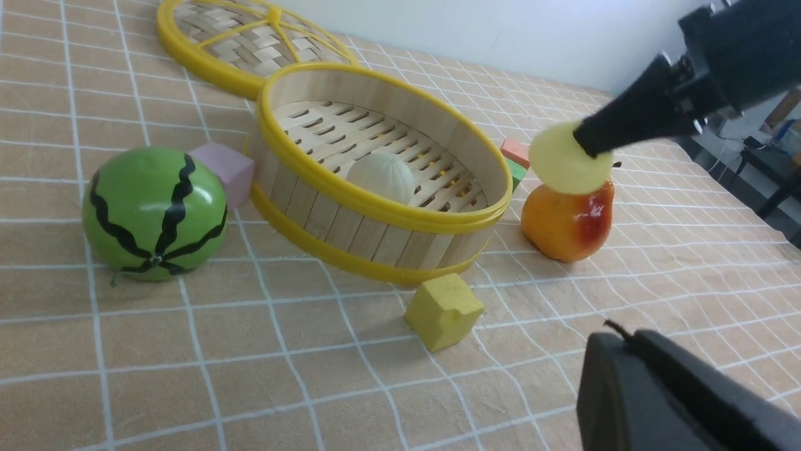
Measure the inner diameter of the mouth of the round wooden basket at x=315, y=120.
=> 22 centimetres
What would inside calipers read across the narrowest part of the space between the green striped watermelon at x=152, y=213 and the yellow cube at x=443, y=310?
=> 13 centimetres
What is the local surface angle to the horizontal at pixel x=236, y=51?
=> 23 degrees
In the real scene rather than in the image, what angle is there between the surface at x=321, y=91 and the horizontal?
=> 90 degrees
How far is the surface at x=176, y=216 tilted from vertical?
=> 40 degrees
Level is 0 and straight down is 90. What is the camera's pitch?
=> 33 degrees
